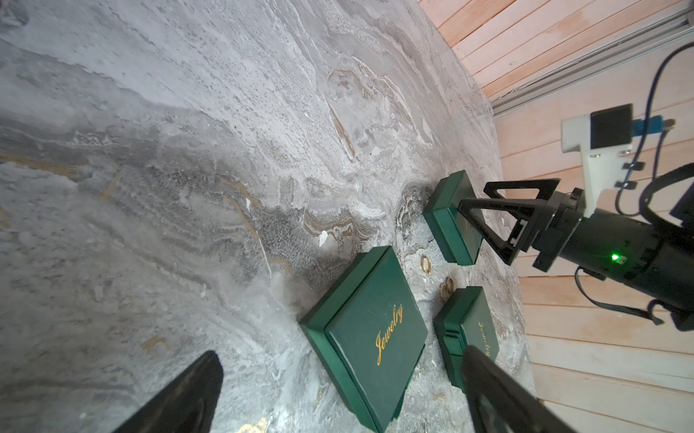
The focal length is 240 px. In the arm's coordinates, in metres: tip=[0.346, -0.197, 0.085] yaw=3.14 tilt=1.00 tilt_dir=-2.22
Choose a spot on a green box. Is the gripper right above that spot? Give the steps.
Green box: at (364, 328)
Where the gripper would land: (260, 336)
Offset right in the image ≈ 0.053 m
Offset up in the image ≈ 0.002 m
Image right, in the arm's axes = (cos(yaw), sin(yaw)) = (cos(3.14), sin(3.14)) = (-1.000, 0.002)
Image up, in the arm's axes = (-sin(yaw), cos(yaw)) = (-0.002, -1.000)
Move = offset right · image right + offset up · image up = 0.053 · (-1.000, 0.002) + 0.002 · (-0.002, -1.000) = (-0.053, -0.002) m
Goal = tip + move = (0.346, -0.197) + (-0.053, -0.002) = (0.293, -0.199) m
Length of the move = √((-0.053)² + (-0.002)²) = 0.053 m
Lined up (within 0.02 m)? 0.053 ≥ 0.02, so no
